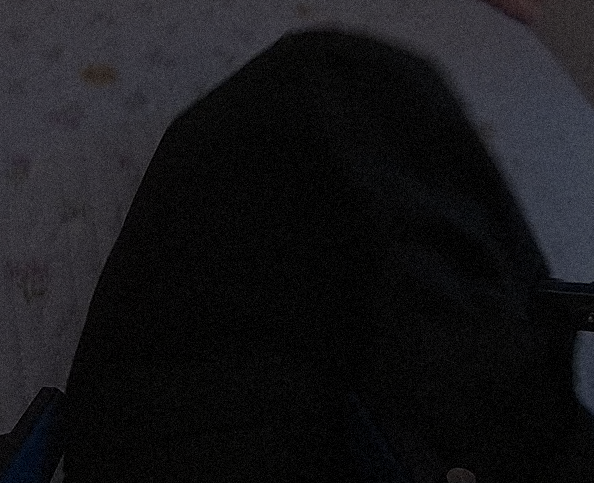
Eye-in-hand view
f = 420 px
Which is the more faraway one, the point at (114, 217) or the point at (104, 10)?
Depth comparison of the point at (114, 217) and the point at (104, 10): the farther is the point at (104, 10).

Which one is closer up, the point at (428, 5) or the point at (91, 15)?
Of the point at (428, 5) and the point at (91, 15), the lower depth value goes to the point at (91, 15).

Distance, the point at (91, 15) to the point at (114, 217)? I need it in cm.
The segment joining the point at (91, 15) and the point at (114, 217) has a length of 14.2cm.

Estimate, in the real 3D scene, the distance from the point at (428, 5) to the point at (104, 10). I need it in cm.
distance from the point at (428, 5) to the point at (104, 10) is roughly 45.1cm

